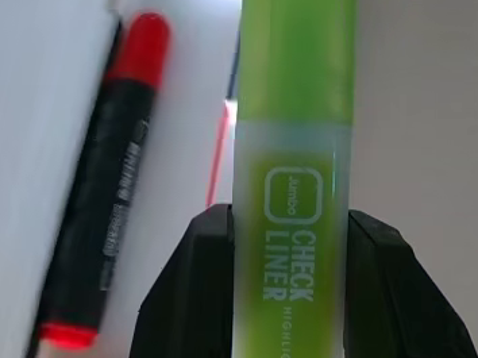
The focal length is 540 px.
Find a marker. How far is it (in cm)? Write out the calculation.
Pixel: (103, 197)
Opposite edges: (61, 348), (146, 13)
Span in pixels = sqrt((146 - 61)**2 + (348 - 13)**2) = 346 px
Physical span ~ 12.5 cm
Depth = focal length * physical span / span in pixels = 540 * 12.5 / 346 = 19.5 cm
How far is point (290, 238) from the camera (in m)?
0.11
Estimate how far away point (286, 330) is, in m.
0.11
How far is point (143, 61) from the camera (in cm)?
19.6
